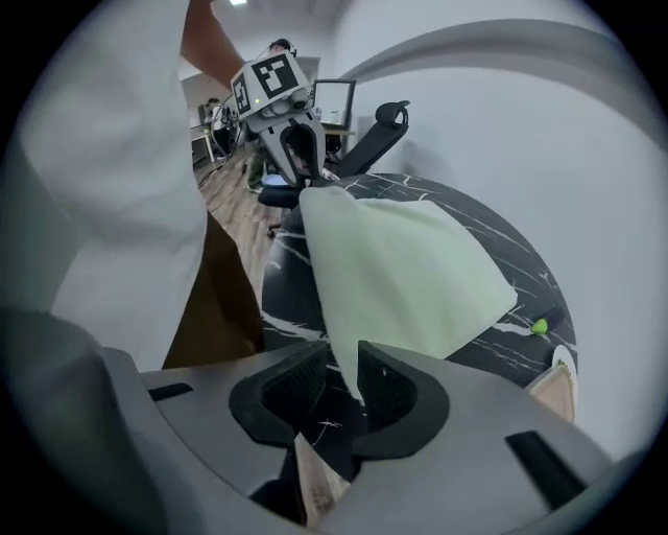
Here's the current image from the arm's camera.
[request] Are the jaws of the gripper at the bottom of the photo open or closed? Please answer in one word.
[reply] Open
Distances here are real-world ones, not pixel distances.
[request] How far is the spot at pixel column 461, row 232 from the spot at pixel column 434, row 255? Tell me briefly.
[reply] Roughly 13.4 centimeters in a straight line.
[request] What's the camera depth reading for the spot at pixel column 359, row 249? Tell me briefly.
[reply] Maybe 21.9 centimeters.
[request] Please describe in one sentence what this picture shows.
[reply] A wide-angle view from a gripper shows a pale green cloth lying on a black marble-patterned table, with a second gripper bearing black-and-white markers at the far end and a person in a white top standing to the left.
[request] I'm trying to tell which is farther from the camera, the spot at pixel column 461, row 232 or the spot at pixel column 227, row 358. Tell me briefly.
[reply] The spot at pixel column 461, row 232.
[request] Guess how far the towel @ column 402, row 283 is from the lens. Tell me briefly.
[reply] 19.6 centimeters from the camera.
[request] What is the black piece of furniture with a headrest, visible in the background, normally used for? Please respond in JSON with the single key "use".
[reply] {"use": "sitting"}
